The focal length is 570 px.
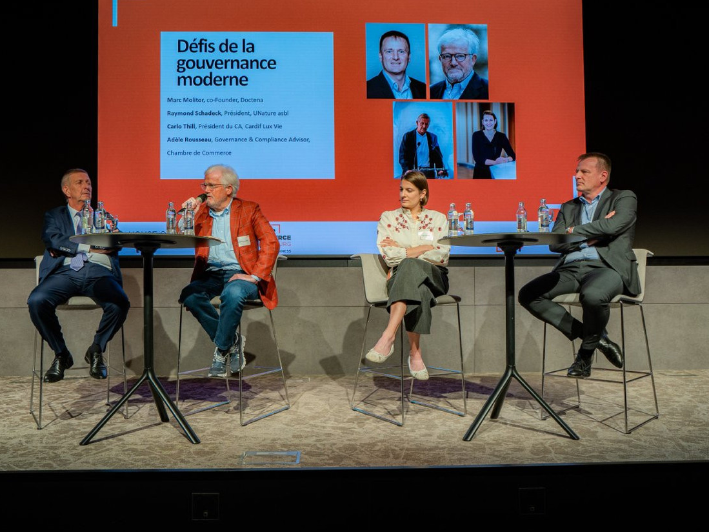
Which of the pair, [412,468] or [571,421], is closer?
[412,468]

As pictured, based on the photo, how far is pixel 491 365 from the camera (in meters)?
4.42

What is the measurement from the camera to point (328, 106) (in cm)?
431

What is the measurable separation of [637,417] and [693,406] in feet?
1.66

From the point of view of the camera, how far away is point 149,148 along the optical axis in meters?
4.22

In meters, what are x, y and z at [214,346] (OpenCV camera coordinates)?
(-1.08, 0.62, 4.31)

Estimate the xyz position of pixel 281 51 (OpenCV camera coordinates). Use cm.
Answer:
(-56, -163, 428)

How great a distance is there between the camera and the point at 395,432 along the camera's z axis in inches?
109

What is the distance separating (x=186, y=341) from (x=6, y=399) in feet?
4.02

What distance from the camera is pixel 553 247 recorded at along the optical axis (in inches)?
136

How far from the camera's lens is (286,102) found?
4287 millimetres

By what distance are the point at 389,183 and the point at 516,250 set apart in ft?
5.65

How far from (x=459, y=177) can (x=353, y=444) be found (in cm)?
248

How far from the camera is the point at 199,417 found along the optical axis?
304 centimetres

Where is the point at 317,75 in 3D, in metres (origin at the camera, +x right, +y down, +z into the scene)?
(-0.28, -1.46, 4.31)

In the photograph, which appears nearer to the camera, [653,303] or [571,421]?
[571,421]

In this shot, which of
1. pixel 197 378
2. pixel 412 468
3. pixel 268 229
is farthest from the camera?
pixel 197 378

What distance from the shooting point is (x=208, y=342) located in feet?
14.1

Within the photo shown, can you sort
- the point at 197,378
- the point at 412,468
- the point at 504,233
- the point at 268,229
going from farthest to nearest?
the point at 197,378, the point at 268,229, the point at 504,233, the point at 412,468

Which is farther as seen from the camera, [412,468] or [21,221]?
[21,221]

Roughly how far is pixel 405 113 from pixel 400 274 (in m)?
1.70

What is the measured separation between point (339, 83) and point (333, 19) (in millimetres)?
498

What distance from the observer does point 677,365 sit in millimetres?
4534
